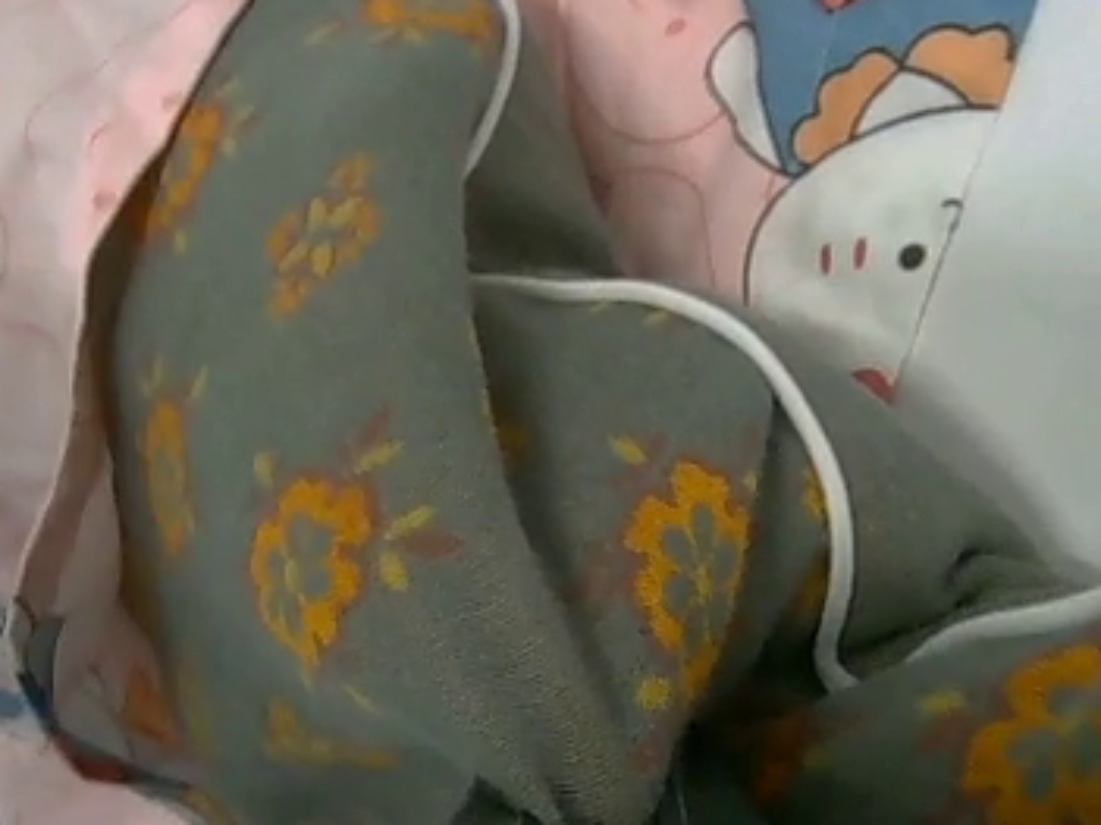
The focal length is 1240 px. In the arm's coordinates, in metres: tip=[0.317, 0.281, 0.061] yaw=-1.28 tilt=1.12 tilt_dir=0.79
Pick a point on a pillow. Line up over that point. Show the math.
Pillow: pixel (359, 519)
Spot straight below the gripper: (604, 750)
Error right in the image ≈ -0.013 m
Error up in the image ≈ 0.027 m
Image right, in the arm's axes = (cos(yaw), sin(yaw)) = (cos(-1.28), sin(-1.28)) = (0.287, -0.958)
Image up, in the arm's axes = (-sin(yaw), cos(yaw)) = (0.958, 0.287)
Move = error right * image right + error up * image up = -0.013 * (0.287, -0.958) + 0.027 * (0.958, 0.287) = (0.022, 0.020) m
Goal = tip + move = (0.317, 0.281) + (0.022, 0.020) = (0.339, 0.301) m
Distance to move = sqrt(0.022^2 + 0.020^2) = 0.030 m
Already lined up (within 0.02 m)? 0.030 >= 0.02, so no
